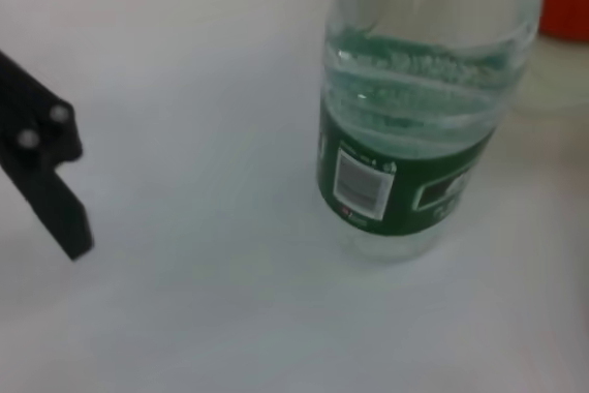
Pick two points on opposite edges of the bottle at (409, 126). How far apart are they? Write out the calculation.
Actual size ≈ 5.4 cm
Opposite edges: (320, 122), (492, 131)
Size in the image = √((492 - 320)² + (131 - 122)²) = 172 px
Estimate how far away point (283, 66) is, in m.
0.311
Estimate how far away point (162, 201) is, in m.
0.280
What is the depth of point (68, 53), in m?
0.320
